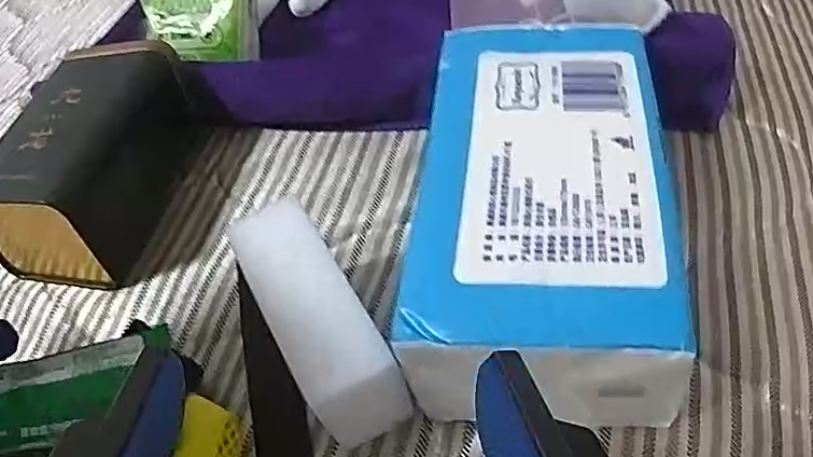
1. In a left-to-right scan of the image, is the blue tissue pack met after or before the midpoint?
After
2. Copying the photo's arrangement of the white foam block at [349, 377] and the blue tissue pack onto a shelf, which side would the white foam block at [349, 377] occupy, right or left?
Left
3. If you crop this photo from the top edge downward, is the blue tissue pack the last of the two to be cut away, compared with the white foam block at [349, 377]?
No
